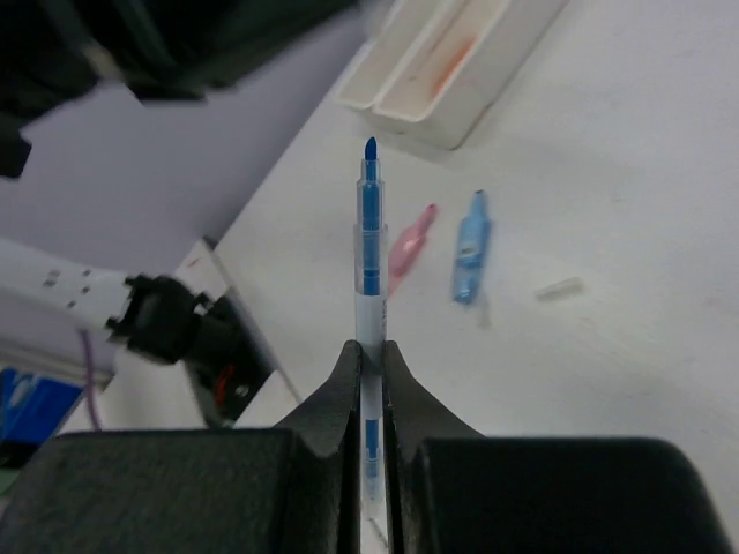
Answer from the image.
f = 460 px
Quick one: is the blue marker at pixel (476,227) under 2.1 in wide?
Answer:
Yes
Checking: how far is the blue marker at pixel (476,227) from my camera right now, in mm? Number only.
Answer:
394
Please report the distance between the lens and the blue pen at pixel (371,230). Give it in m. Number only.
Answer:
0.128
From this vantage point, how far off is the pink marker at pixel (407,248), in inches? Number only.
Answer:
17.5
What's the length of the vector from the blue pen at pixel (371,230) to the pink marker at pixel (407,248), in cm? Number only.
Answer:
31.8
